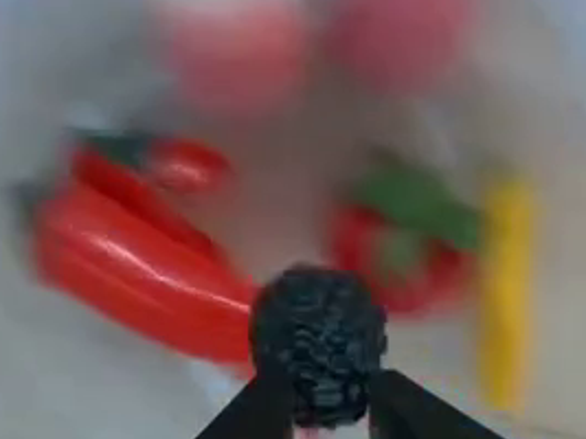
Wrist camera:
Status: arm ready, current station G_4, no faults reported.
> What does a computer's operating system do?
It manages the computer's hardware and lets other programs run on it.
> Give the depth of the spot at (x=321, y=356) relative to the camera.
~11.0cm
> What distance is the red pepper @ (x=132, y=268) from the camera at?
~15.3cm
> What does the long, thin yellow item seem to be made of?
It is too blurry for me to tell what the yellow item is made of.
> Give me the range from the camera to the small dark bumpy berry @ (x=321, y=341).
~11.1cm
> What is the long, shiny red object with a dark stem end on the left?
It looks like a red pepper.
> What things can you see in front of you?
I can see red peppers, a dark bumpy round object, a red and green item, a long yellow item and two blurry pinkish-red round things.
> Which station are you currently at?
Station G_4.
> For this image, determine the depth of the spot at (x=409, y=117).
~17.1cm
